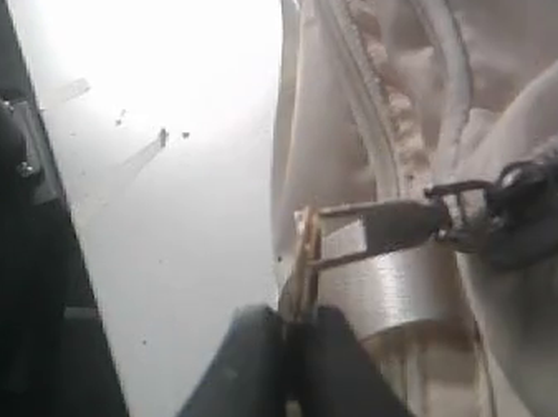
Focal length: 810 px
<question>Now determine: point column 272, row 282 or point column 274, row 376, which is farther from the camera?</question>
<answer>Point column 272, row 282</answer>
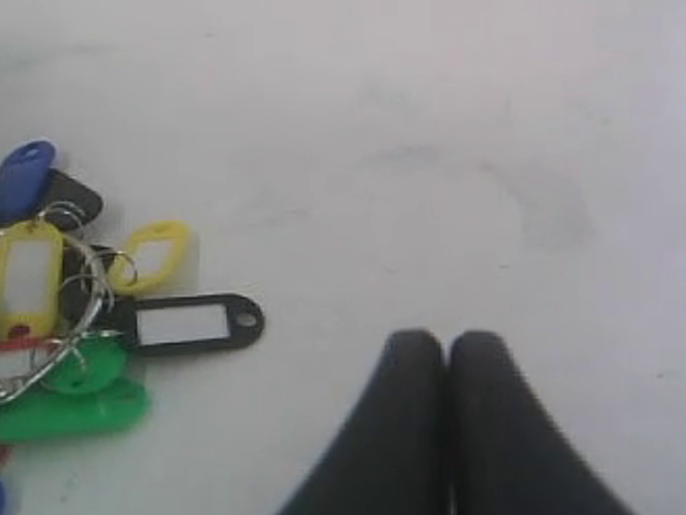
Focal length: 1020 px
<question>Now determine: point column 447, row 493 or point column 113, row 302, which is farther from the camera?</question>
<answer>Point column 113, row 302</answer>
